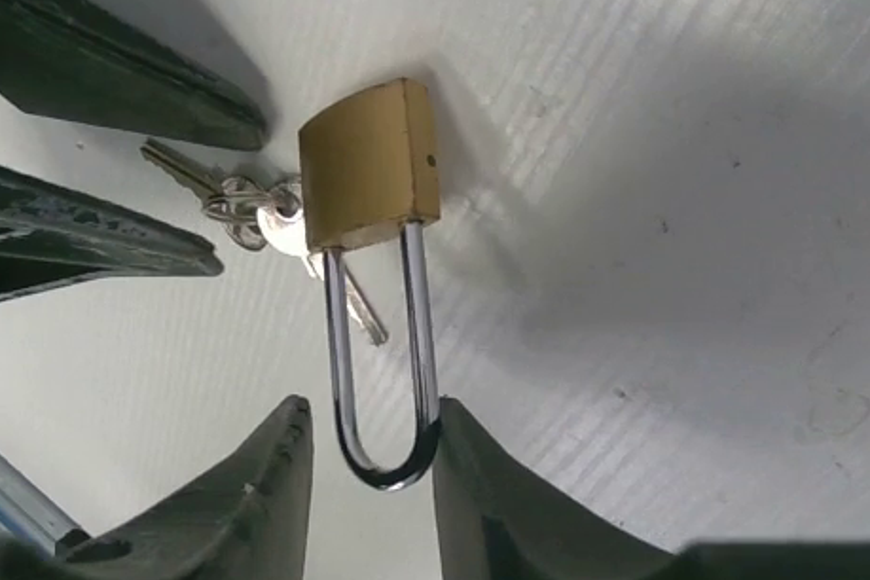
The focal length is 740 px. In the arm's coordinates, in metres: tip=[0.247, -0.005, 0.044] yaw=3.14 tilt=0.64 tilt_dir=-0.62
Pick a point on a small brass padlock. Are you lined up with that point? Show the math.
Small brass padlock: at (370, 186)
Spot straight below the gripper: (372, 410)
Error right in the picture ≈ -0.005 m
Error up in the picture ≈ 0.044 m
Picture right, in the arm's axes = (cos(yaw), sin(yaw)) = (cos(3.14), sin(3.14)) = (-1.000, 0.002)
Picture up, in the arm's axes = (-sin(yaw), cos(yaw)) = (-0.002, -1.000)
Move = error right × picture right + error up × picture up = -0.005 × (-1.000, 0.002) + 0.044 × (-0.002, -1.000) = (0.005, -0.044) m
Goal = tip + move = (0.247, -0.005) + (0.005, -0.044) = (0.252, -0.049) m
Distance to move = √(0.005² + (-0.044)²) = 0.044 m
Lined up (within 0.02 m)? 0.044 ≥ 0.02, so no
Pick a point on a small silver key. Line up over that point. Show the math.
Small silver key: at (283, 232)
Spot straight below the gripper: (372, 410)
Error right in the picture ≈ -0.038 m
Error up in the picture ≈ 0.023 m
Picture right, in the arm's axes = (cos(yaw), sin(yaw)) = (cos(3.14), sin(3.14)) = (-1.000, 0.002)
Picture up, in the arm's axes = (-sin(yaw), cos(yaw)) = (-0.002, -1.000)
Move = error right × picture right + error up × picture up = -0.038 × (-1.000, 0.002) + 0.023 × (-0.002, -1.000) = (0.038, -0.023) m
Goal = tip + move = (0.247, -0.005) + (0.038, -0.023) = (0.285, -0.028) m
Distance to move = √(0.038² + (-0.023)²) = 0.044 m
Lined up before the move (within 0.02 m)? 0.044 ≥ 0.02, so no
